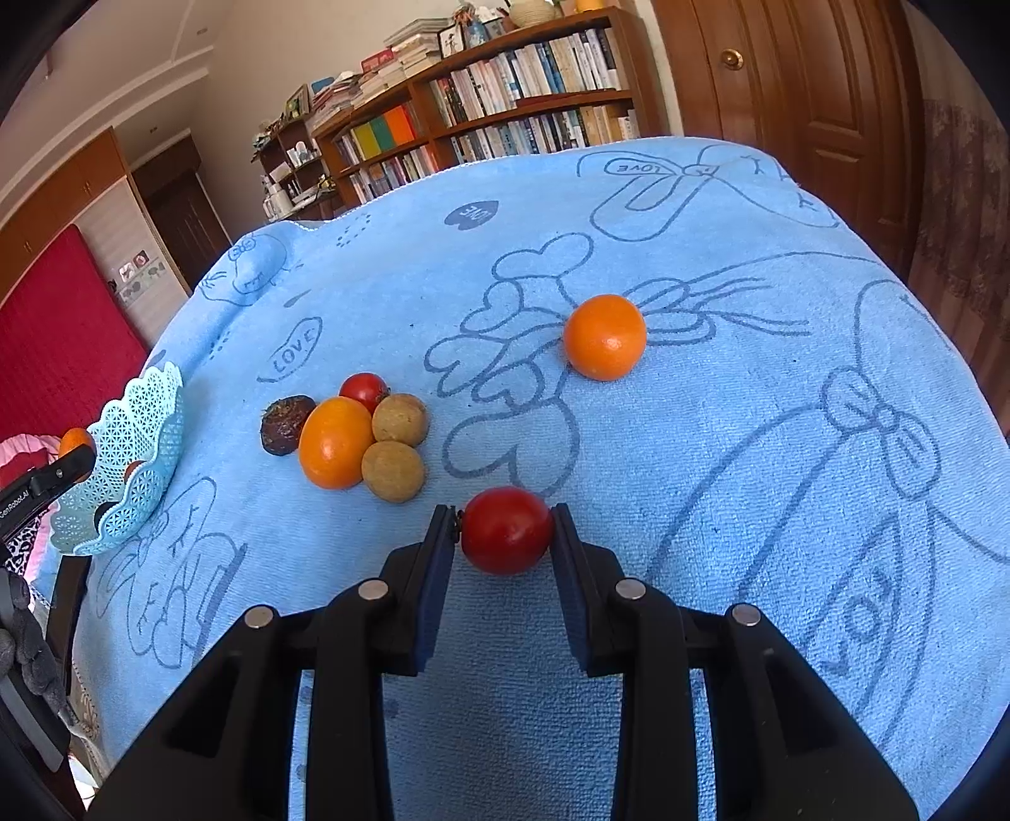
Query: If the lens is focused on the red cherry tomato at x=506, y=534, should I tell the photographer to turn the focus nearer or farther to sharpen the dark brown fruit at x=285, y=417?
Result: farther
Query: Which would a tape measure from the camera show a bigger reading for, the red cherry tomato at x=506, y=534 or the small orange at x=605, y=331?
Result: the small orange
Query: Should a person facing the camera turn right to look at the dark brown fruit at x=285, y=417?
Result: yes
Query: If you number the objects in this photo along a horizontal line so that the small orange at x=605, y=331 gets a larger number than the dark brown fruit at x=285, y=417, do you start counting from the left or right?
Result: left
